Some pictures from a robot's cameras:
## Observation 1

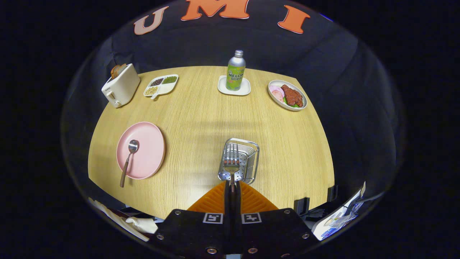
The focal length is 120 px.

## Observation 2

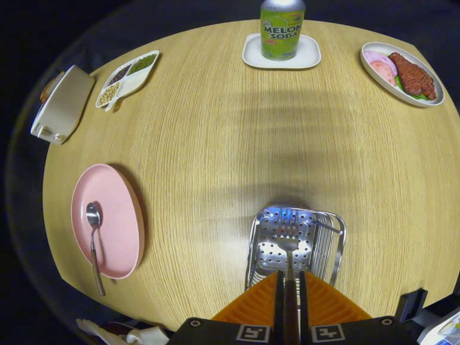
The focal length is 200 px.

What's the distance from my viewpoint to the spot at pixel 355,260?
20.9 cm.

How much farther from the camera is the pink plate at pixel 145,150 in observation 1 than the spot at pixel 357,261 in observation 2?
8.5 cm.

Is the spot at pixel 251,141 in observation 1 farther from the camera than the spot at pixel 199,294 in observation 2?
Yes.

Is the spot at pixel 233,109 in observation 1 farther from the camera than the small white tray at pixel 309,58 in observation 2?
Yes.

